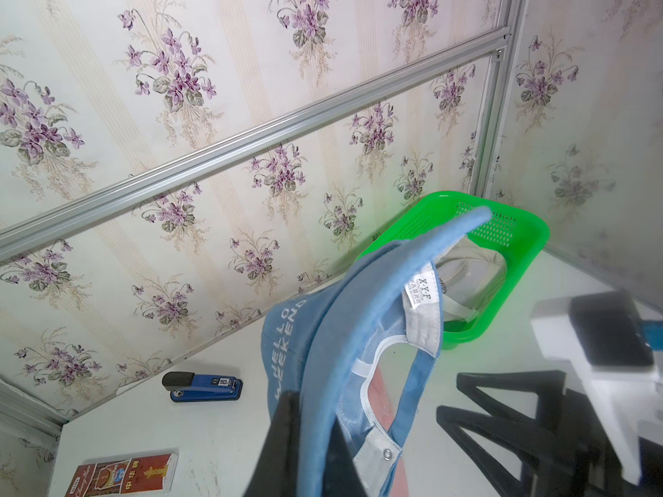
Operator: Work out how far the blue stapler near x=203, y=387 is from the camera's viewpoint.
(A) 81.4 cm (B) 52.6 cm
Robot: (B)
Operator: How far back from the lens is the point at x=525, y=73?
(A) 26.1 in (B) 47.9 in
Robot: (A)
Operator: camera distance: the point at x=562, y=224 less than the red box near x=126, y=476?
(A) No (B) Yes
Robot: (A)
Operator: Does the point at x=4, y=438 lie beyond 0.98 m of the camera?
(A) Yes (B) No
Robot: (B)
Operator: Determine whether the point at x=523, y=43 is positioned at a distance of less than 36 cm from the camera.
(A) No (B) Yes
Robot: (A)
